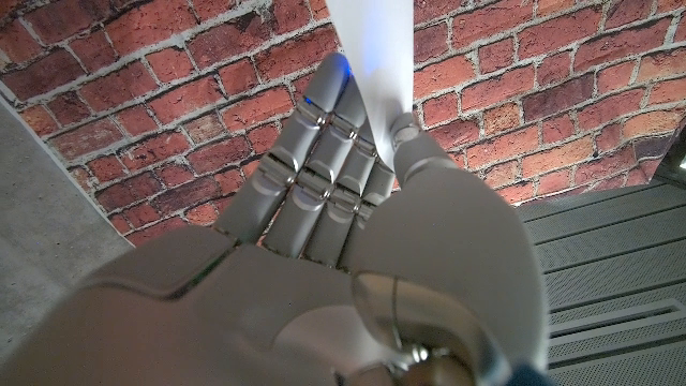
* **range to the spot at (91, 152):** 24.1 inches
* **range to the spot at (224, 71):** 21.7 inches
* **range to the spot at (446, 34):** 20.5 inches
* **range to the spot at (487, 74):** 21.9 inches
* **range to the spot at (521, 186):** 25.6 inches
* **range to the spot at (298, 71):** 21.4 inches
